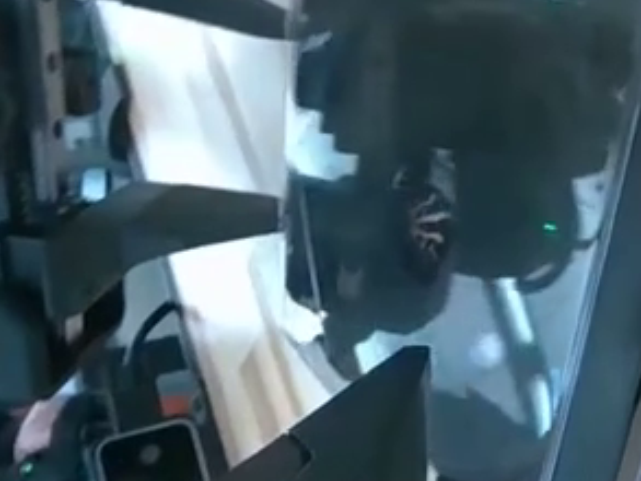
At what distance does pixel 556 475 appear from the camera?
11.3 cm

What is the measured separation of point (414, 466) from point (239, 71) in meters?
0.183

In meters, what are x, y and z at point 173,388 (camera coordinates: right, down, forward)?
(-0.063, 0.066, 0.339)

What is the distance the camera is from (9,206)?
18.6 cm

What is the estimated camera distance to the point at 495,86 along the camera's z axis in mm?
116

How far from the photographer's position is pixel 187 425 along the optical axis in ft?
1.078

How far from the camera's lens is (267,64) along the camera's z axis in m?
0.228

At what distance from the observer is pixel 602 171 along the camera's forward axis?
0.321ft

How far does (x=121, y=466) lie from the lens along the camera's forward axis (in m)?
0.318

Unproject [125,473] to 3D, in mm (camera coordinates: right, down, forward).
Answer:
(-78, 97, 318)

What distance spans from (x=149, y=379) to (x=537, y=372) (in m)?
0.254

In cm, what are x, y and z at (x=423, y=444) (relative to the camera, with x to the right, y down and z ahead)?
(1.4, 2.8, 9.6)

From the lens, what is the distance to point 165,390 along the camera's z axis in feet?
1.108

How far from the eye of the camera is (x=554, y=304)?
110mm
